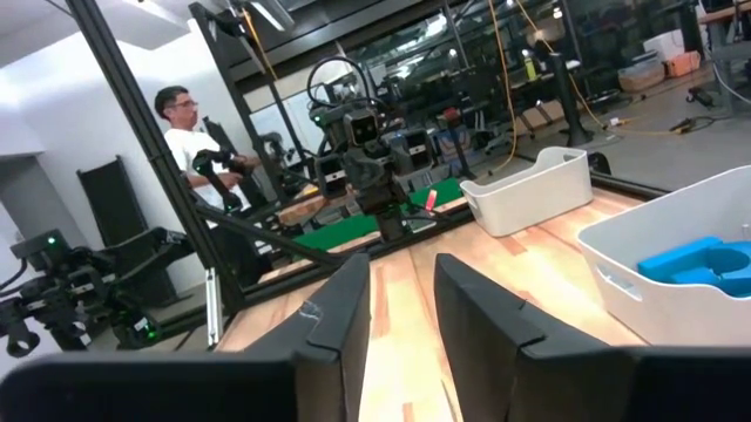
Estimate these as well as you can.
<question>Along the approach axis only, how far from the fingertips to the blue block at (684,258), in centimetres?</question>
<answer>About 22.4 cm</answer>
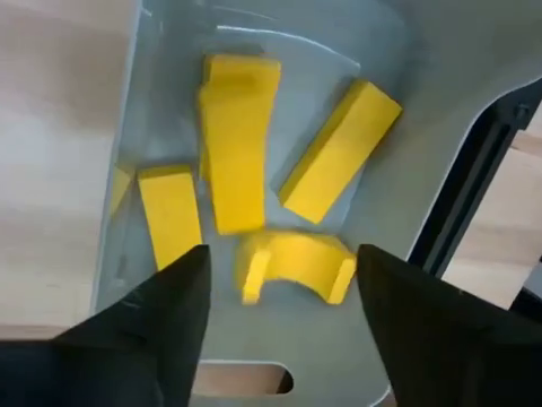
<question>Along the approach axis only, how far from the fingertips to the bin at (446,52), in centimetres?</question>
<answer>About 8.5 cm</answer>
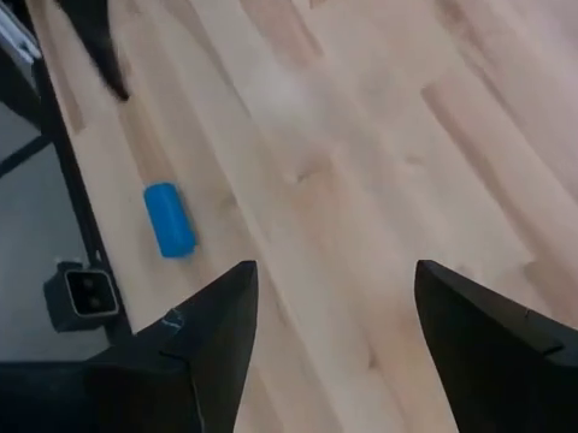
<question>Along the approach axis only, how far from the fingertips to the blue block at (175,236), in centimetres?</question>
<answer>About 20.2 cm</answer>
